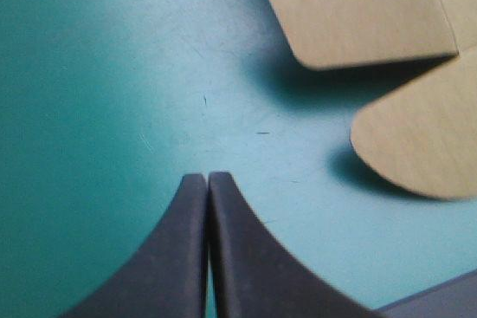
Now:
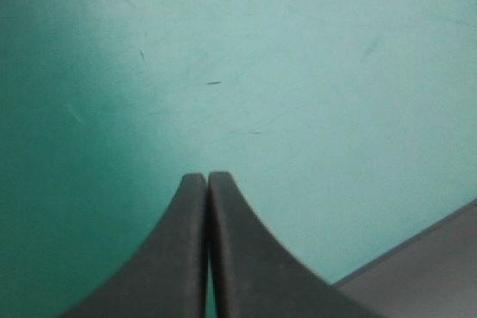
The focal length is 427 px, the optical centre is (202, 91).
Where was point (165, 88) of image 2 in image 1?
[222, 131]
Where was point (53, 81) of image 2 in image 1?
[129, 111]
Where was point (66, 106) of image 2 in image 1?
[138, 134]
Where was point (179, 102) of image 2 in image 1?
[232, 145]
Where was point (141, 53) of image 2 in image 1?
[204, 98]
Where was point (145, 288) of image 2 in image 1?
on the gripper
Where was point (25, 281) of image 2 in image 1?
[93, 276]
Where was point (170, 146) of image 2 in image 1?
hidden
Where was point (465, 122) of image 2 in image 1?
[475, 199]
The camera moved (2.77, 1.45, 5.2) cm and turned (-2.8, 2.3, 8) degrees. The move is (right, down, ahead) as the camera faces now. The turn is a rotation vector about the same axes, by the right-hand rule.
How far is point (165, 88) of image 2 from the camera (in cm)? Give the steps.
In image 1: (222, 131)
Lens distortion: small
With the camera's turn undone = (222, 131) rotated by (2.8, -2.3, -8) degrees = (209, 108)
Parallax in x = 209 - 165 = 44 px
Pixels from centre = 209 - 202 = 7 px
Depth = (focal length * move right - pixels from centre * move ahead) / parallax = (427 * 2.77 - 7 * 5.2) / 44 = (1182.79 - 36.4) / 44 = 1146.39 / 44 = 26.1 cm
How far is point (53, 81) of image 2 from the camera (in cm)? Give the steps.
In image 1: (129, 111)
Lens distortion: small
With the camera's turn undone = (129, 111) rotated by (2.8, -2.3, -8) degrees = (113, 101)
Parallax in x = 113 - 53 = 60 px
Pixels from centre = 113 - 202 = -89 px
Depth = (focal length * move right - pixels from centre * move ahead) / parallax = (427 * 2.77 - (-89) * 5.2) / 60 = (1182.79 - (-462.8)) / 60 = 1645.59 / 60 = 27.4 cm
